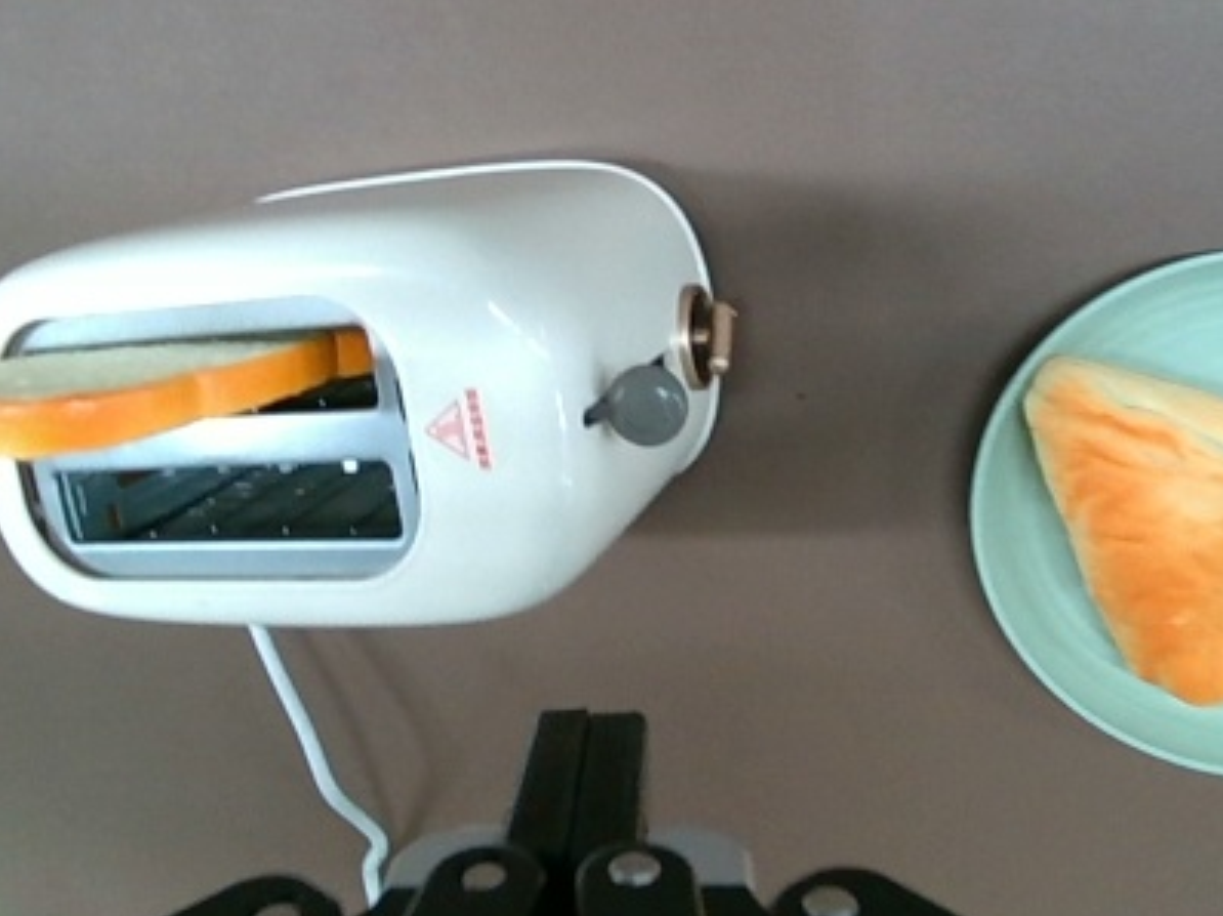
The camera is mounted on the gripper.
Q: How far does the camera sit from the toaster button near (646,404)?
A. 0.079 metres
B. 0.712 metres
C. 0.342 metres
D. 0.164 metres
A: C. 0.342 metres
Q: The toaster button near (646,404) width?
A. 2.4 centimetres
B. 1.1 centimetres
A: A. 2.4 centimetres
